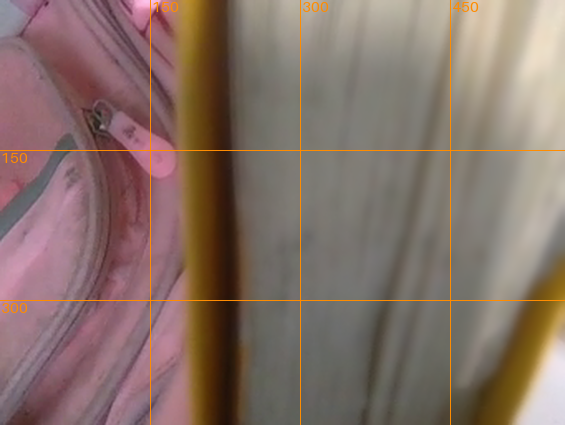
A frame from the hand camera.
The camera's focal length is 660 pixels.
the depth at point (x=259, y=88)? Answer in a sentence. Point (x=259, y=88) sits about 4.7 cm away.
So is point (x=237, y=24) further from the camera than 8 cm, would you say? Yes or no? no
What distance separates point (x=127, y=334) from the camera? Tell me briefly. Estimated at 22.8 cm.
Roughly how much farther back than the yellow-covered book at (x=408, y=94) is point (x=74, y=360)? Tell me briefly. Something like 18.9 cm.
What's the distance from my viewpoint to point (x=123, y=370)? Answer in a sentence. I'd say 22.4 cm.
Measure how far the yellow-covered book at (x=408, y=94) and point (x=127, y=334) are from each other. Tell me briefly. Somewhere around 19.9 cm.
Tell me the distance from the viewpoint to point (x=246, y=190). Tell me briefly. Close to 5.0 cm.
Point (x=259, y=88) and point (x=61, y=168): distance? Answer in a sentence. It's about 20.8 cm.
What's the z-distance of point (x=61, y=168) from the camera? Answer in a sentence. That's 24.0 cm.
